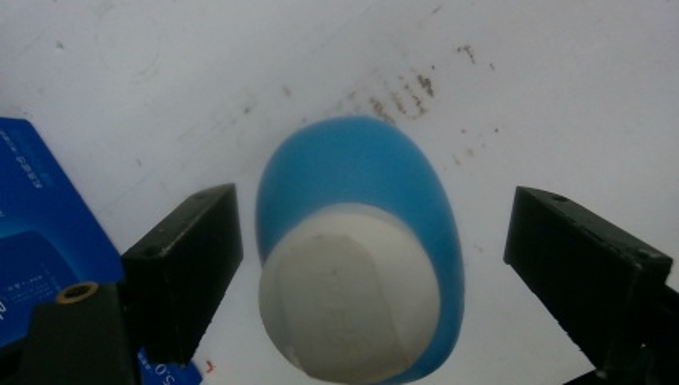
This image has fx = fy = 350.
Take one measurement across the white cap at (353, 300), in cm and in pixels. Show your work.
Real size ≈ 3.0 cm
Edges: (288, 234), (413, 360)
Size in pixels = √((413 − 288)² + (360 − 234)²) = 177 px
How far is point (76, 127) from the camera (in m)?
0.26
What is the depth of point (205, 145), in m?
0.25
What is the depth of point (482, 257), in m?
0.25
